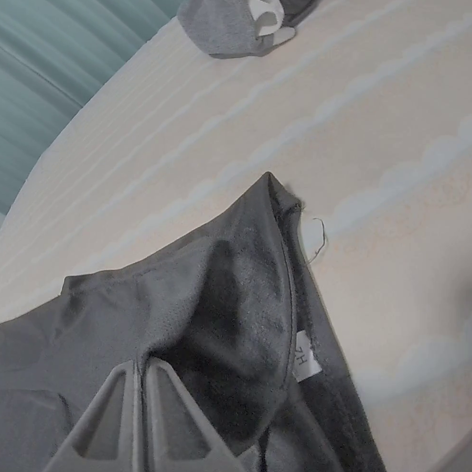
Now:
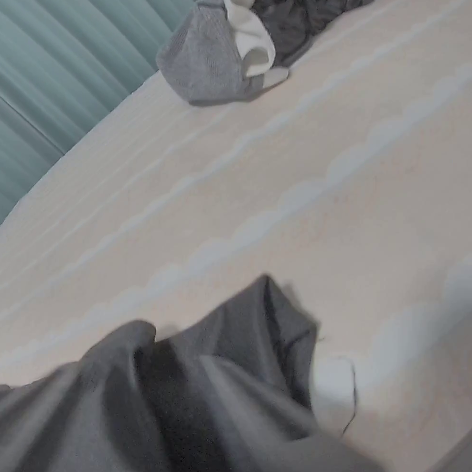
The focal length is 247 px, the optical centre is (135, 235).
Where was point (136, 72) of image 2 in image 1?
[151, 22]
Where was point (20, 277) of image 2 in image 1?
[66, 215]
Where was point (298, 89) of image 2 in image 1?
[302, 47]
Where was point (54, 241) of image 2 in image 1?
[96, 181]
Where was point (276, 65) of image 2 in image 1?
[284, 25]
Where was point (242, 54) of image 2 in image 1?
[255, 17]
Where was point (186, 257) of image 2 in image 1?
[216, 174]
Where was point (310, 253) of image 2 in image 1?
[299, 164]
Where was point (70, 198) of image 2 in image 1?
[103, 145]
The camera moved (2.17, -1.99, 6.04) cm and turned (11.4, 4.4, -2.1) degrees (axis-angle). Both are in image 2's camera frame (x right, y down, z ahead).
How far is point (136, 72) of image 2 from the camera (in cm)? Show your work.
Match in image 1: (151, 22)
Lens distortion: too large to triangulate
Depth ≈ 126.6 cm
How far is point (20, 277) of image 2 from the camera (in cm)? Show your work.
Match in image 1: (66, 215)
Lens distortion: too large to triangulate
Depth ≈ 35.3 cm
